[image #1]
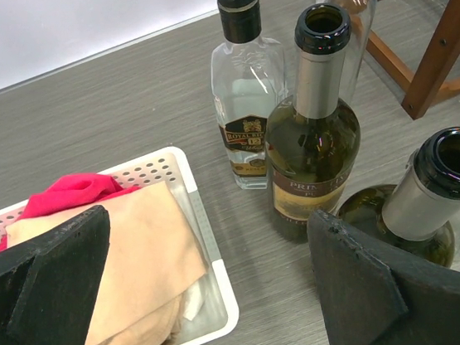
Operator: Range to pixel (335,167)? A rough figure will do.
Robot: About 27 centimetres.
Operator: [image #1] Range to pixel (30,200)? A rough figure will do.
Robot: Somewhere near 38 centimetres.
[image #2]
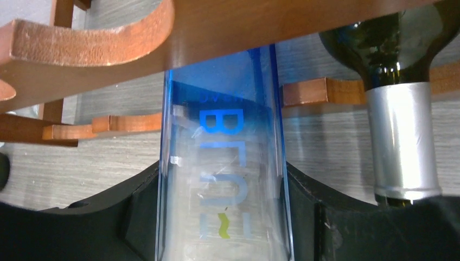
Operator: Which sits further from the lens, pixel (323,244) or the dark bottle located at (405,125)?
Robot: Probably the dark bottle located at (405,125).
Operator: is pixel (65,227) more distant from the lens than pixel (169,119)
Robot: Nope
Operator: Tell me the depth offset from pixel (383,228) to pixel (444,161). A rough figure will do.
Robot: 9 centimetres farther.
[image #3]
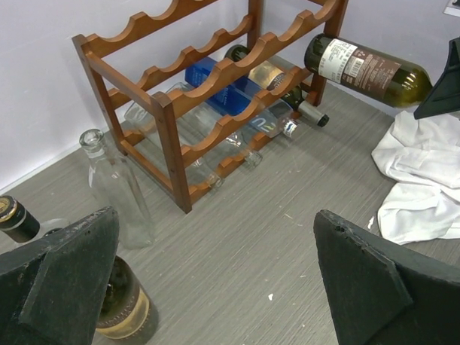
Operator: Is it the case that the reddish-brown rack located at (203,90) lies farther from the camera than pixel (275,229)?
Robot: Nope
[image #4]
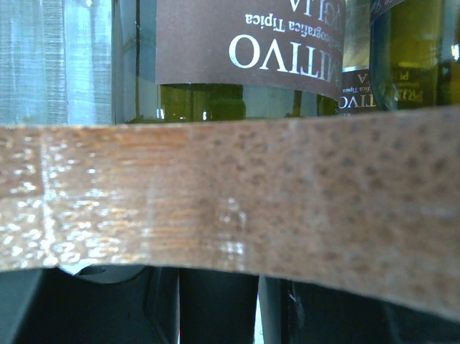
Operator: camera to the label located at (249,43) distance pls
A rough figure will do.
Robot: It's 8 centimetres away.
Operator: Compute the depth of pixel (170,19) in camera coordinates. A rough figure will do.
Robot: It's 8 centimetres away.
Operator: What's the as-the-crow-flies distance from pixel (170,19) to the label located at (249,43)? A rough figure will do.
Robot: Roughly 2 centimetres.
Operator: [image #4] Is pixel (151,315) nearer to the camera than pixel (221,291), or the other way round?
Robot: Pixel (151,315) sits closer.
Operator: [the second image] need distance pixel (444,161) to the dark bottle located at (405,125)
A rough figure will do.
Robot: The distance is about 6 centimetres.
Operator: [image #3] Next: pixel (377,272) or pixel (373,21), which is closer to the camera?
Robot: Pixel (377,272) sits closer.
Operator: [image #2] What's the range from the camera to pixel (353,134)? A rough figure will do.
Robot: I'd estimate 17 centimetres.
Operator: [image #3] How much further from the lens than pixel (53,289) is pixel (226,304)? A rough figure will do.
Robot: Approximately 42 centimetres.
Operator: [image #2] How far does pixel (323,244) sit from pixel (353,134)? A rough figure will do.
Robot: roughly 12 centimetres
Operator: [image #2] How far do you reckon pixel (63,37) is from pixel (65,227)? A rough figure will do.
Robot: About 8 centimetres, straight-line.
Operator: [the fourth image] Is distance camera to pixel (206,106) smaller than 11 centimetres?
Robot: Yep
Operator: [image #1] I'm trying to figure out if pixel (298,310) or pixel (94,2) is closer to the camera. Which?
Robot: Pixel (298,310) is nearer.
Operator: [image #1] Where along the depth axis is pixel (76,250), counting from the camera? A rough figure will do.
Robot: 11 centimetres, roughly.
